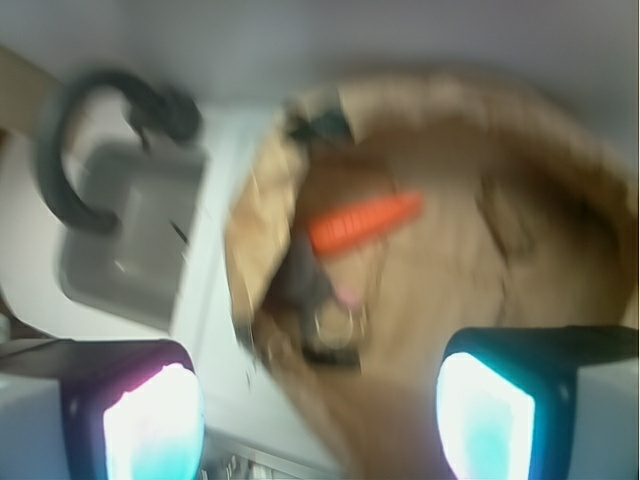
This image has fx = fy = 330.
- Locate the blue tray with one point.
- No blue tray visible.
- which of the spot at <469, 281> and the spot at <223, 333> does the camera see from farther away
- The spot at <223, 333>.
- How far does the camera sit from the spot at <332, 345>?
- About 28.2 centimeters.
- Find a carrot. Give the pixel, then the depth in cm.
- <365, 223>, 29.0 centimeters
